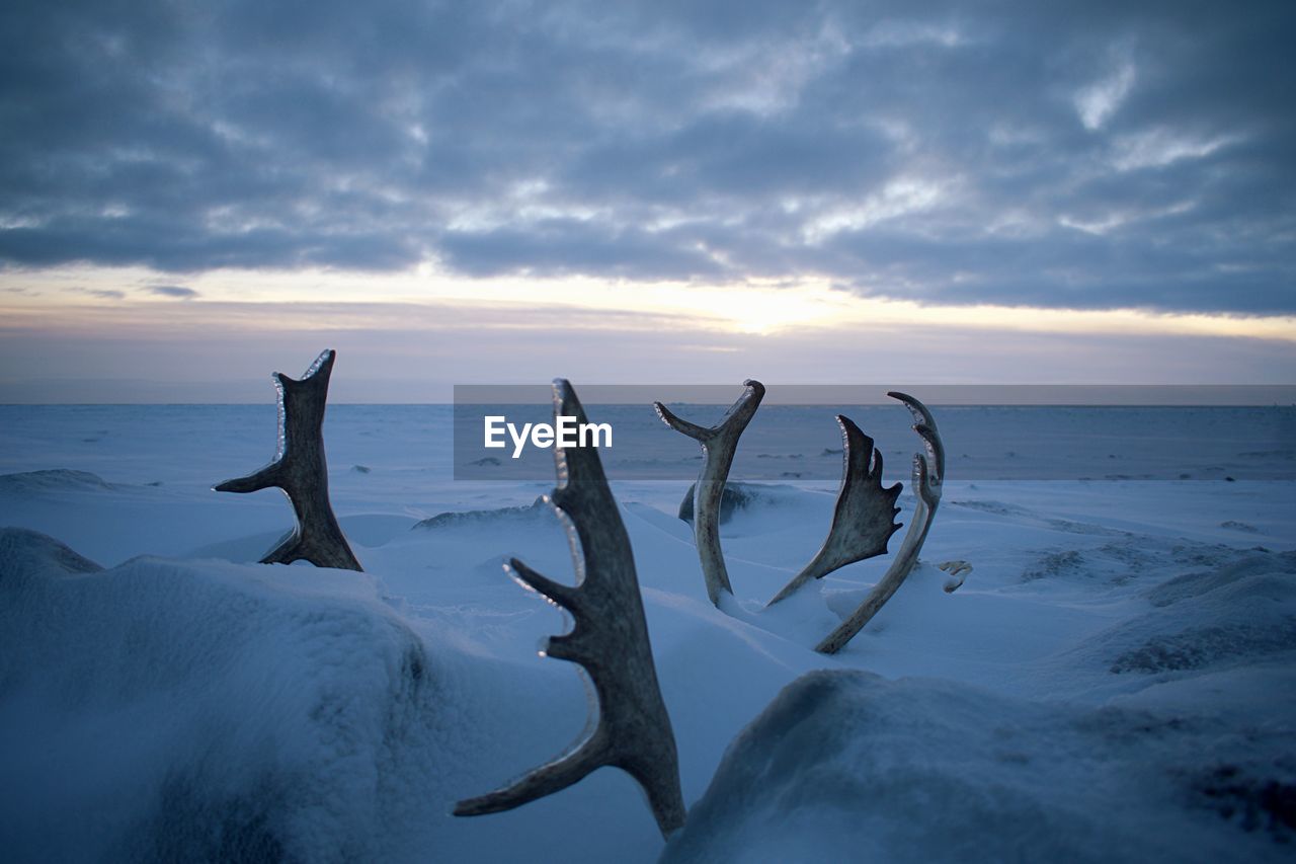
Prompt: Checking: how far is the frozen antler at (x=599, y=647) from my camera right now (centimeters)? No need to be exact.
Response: 105 cm

